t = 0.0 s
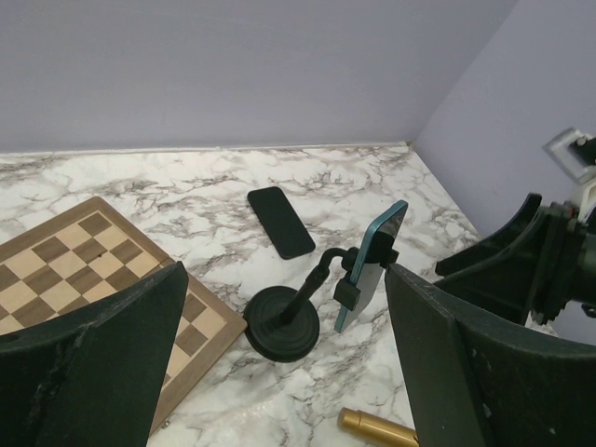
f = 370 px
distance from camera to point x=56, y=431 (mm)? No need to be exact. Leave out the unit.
73
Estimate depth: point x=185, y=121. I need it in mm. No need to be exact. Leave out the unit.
640
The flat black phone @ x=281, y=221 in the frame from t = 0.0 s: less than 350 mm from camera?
no
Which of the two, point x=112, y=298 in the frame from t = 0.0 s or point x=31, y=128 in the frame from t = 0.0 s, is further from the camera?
point x=31, y=128 in the frame from t = 0.0 s
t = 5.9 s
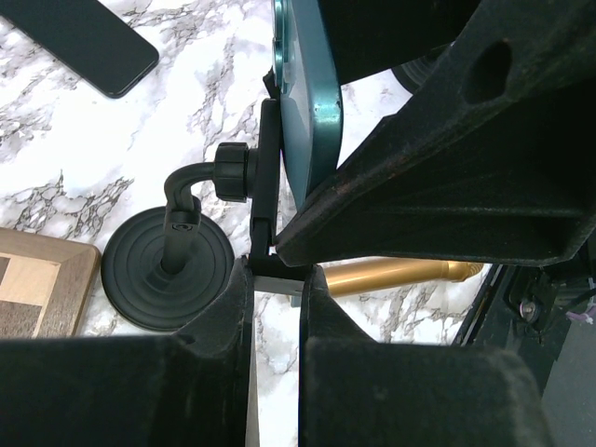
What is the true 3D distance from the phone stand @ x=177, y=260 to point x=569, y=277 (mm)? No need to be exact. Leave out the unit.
489
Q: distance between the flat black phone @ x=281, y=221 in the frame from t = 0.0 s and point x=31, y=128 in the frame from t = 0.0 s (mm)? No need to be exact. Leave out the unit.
404
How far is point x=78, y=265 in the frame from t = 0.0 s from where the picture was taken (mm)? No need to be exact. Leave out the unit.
451
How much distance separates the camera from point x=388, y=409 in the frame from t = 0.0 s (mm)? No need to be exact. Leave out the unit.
507
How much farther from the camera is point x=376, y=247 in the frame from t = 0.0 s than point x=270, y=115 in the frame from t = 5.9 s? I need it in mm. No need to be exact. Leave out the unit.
171
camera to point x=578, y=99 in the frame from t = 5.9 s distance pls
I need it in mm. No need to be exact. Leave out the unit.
66
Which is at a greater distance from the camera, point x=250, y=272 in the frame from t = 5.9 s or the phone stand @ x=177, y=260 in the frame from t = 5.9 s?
phone stand @ x=177, y=260 in the frame from t = 5.9 s
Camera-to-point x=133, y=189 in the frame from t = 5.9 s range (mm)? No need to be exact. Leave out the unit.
335
